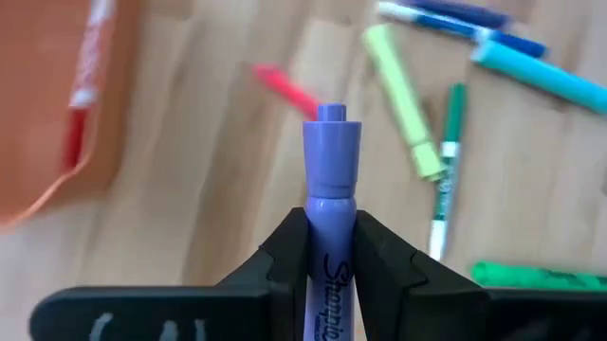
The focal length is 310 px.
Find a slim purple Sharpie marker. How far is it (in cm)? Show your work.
Position in the image: (330, 189)
Edges: (308, 222), (355, 222)
Span in pixels = 355 − 308 = 47 px
Actual span ≈ 1.4 cm
Distance from the camera = focal length × actual span ÷ span in pixels = 310 × 1.4 ÷ 47 = 9.2 cm
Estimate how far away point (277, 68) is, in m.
0.23
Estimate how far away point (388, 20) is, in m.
0.24
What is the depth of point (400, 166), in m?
0.24
